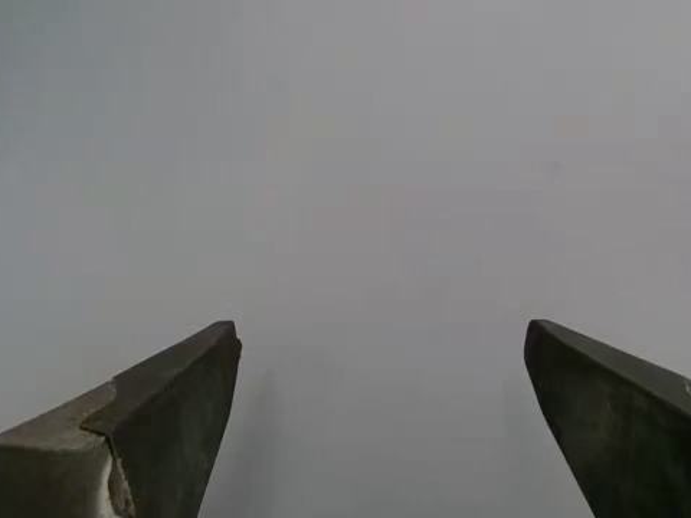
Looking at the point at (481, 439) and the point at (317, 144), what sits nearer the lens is the point at (481, 439).
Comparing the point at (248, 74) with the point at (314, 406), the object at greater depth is the point at (248, 74).
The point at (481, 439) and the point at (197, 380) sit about 85 mm from each other.
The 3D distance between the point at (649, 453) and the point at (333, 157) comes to 120 mm.
